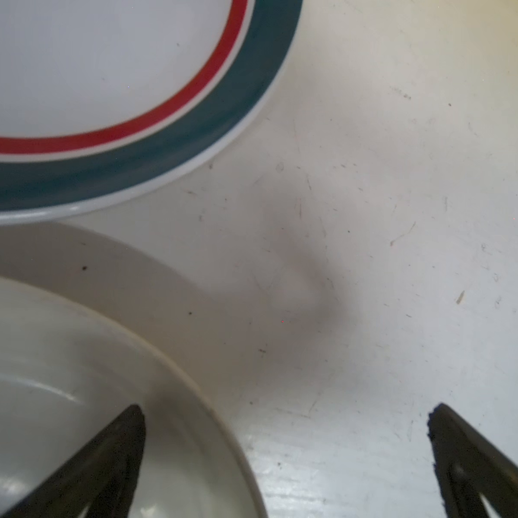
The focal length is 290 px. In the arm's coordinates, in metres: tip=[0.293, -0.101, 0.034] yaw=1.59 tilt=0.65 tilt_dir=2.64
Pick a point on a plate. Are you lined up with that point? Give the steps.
Plate: at (43, 108)
Spot straight below the gripper: (261, 394)
Offset right in the image ≈ -0.074 m
Offset up in the image ≈ 0.094 m
Image right, in the arm's axes = (cos(yaw), sin(yaw)) = (cos(1.59), sin(1.59)) = (-0.019, 1.000)
Image up, in the arm's axes = (-sin(yaw), cos(yaw)) = (-1.000, -0.019)
Move = offset right * image right + offset up * image up = -0.074 * (-0.019, 1.000) + 0.094 * (-1.000, -0.019) = (-0.093, -0.076) m
Goal = tip + move = (0.293, -0.101) + (-0.093, -0.076) = (0.200, -0.177) m
Length of the move = sqrt((-0.093)^2 + (-0.076)^2) = 0.120 m
Lined up (within 0.02 m)? 0.120 >= 0.02, so no
